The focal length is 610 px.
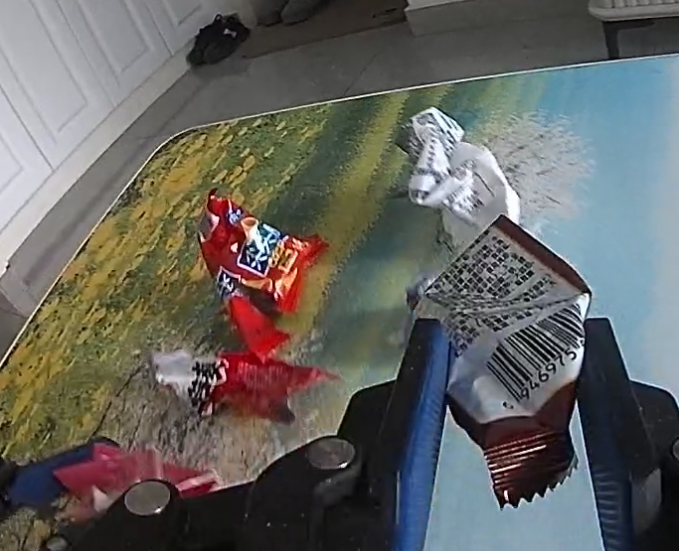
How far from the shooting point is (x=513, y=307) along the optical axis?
0.12 meters

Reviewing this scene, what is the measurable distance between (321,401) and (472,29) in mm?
1467

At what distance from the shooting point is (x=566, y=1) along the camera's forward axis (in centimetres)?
137.5

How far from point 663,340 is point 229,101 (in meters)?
1.84

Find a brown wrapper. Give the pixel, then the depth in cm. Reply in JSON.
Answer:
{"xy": [509, 344], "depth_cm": 11.5}

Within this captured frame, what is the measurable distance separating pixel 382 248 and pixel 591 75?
0.22m

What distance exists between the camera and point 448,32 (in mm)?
1595

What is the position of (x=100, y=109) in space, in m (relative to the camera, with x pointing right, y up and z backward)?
(-0.881, 0.543, -2.036)

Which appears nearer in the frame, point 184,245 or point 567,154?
point 567,154

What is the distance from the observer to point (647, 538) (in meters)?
0.07

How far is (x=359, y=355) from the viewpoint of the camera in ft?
1.11

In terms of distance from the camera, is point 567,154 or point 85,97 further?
point 85,97

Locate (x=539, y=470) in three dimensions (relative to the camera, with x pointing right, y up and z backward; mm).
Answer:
(35, -37, -107)

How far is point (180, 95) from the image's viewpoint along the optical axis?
86.67 inches

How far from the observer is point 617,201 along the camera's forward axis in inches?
13.38

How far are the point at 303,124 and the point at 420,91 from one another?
11.6 cm

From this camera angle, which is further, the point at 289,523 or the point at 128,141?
the point at 128,141

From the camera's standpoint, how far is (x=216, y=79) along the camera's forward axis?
2.14 m
